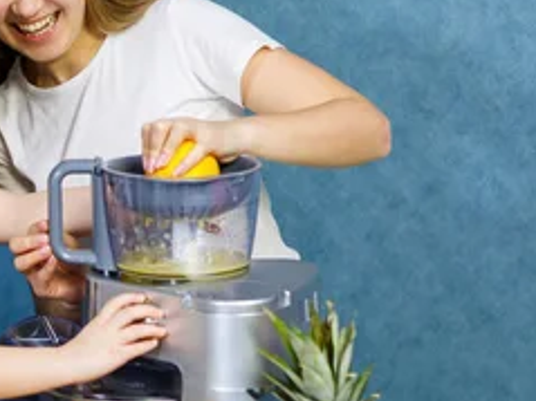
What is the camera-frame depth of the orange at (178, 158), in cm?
182.4
